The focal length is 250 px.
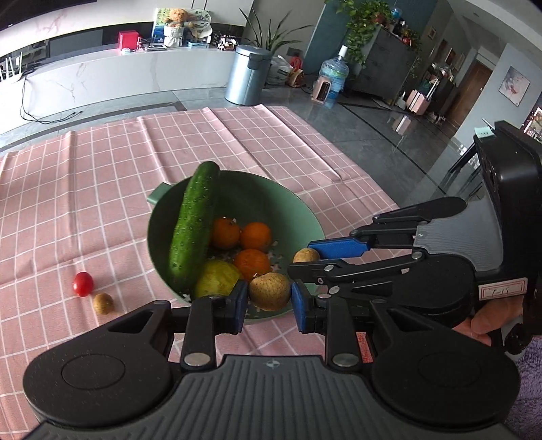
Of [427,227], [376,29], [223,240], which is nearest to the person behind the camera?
[427,227]

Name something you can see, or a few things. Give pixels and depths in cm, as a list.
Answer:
- larger brown fruit [270, 290]: 13.9 cm

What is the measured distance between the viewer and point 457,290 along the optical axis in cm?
9.7

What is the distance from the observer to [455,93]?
3.52 metres

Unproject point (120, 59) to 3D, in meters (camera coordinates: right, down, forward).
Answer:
(-0.933, -1.023, 1.083)

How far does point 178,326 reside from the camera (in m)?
0.09

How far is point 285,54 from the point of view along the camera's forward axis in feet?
6.65

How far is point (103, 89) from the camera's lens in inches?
45.48

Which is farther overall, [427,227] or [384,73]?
[384,73]

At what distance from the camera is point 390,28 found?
2.04m

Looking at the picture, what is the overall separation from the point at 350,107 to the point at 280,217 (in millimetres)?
2460

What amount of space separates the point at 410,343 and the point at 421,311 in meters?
0.05

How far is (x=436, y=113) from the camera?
3661 millimetres

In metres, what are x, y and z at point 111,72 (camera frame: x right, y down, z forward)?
(-0.996, -0.952, 1.106)

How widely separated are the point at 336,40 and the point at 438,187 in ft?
6.05

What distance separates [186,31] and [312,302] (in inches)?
77.28

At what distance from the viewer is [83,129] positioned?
1.342ft

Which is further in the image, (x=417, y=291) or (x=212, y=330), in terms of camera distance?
(x=417, y=291)
